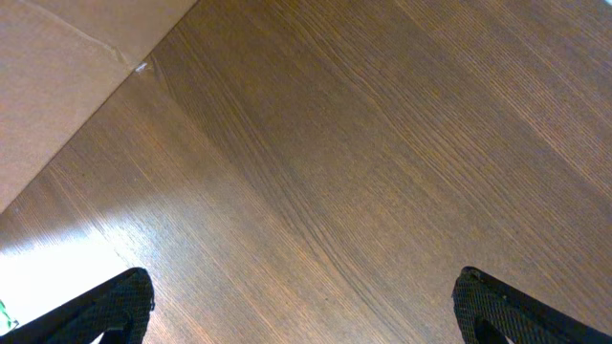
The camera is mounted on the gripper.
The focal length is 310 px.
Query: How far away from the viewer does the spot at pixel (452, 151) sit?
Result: About 35.2 centimeters.
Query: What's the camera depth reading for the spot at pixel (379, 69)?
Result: About 36.7 centimeters.
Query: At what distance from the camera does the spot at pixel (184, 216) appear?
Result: About 40.0 centimeters.
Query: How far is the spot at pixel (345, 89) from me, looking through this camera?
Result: About 37.3 centimeters.
